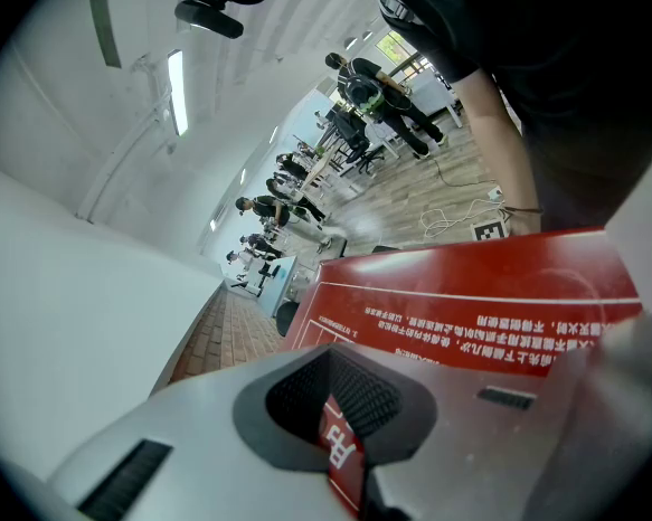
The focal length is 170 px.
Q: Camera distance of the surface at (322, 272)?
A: 0.19 m
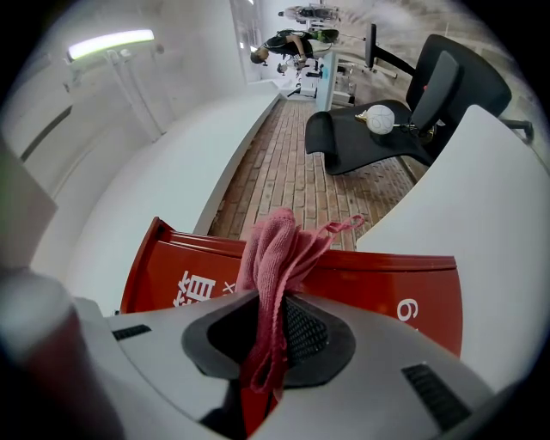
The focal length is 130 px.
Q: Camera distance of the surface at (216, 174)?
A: 0.62 m
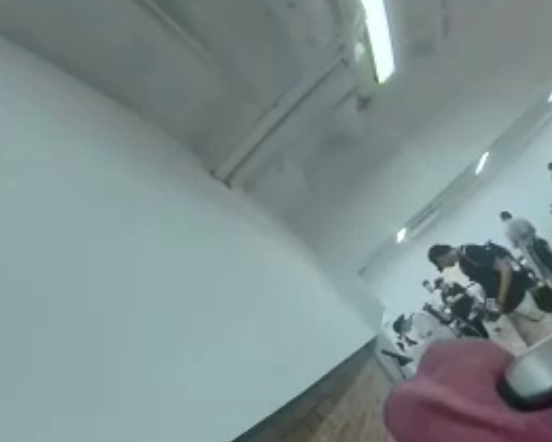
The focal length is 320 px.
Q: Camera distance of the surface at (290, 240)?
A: 2.74 m
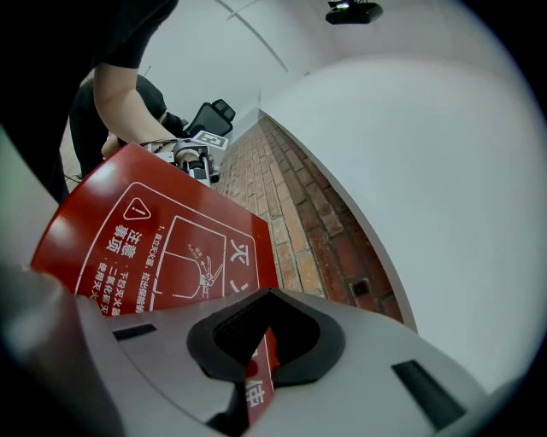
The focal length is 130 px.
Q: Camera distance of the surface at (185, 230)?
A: 0.11 m
